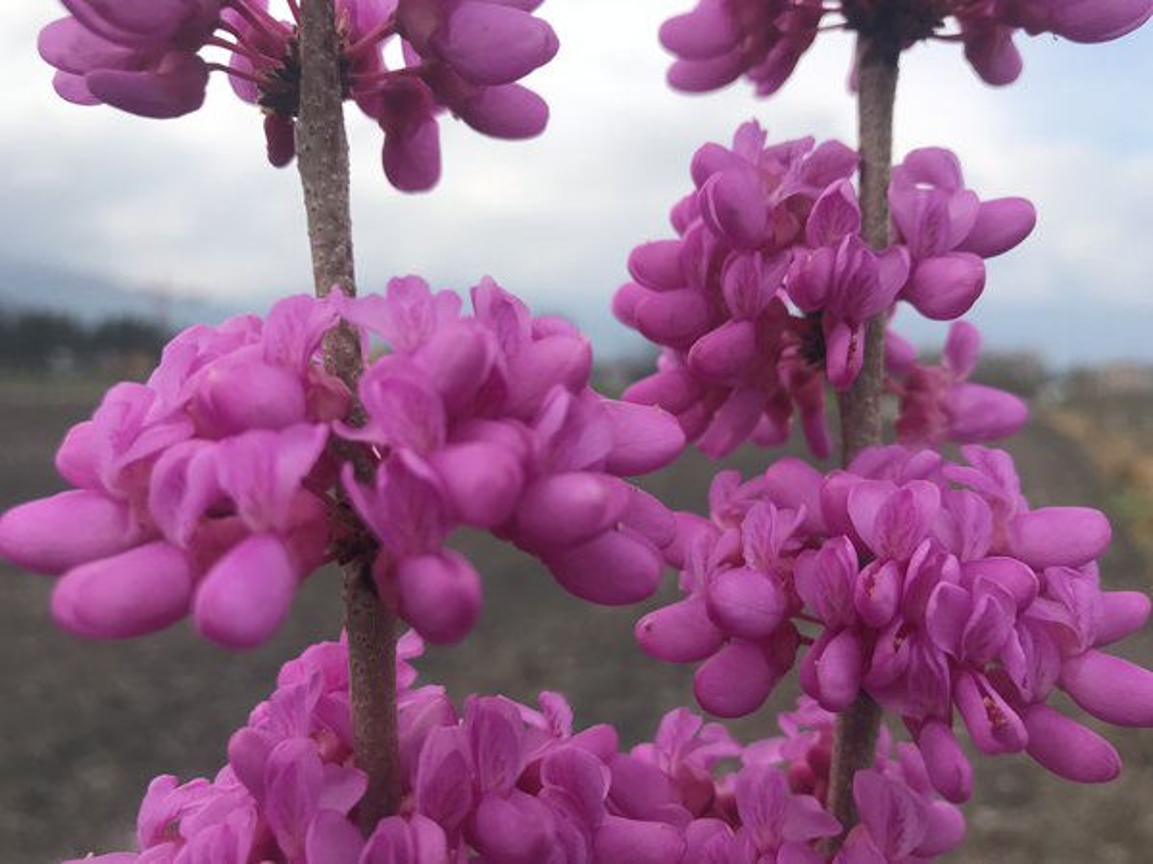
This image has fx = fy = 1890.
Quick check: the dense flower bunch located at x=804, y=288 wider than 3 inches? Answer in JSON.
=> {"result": false}
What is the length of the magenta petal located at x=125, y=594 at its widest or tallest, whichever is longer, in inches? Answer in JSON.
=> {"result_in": 0.4}
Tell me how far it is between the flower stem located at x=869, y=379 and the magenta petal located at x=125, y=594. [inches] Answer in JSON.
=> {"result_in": 3.4}
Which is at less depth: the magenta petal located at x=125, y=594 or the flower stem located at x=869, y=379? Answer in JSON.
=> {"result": "magenta petal"}
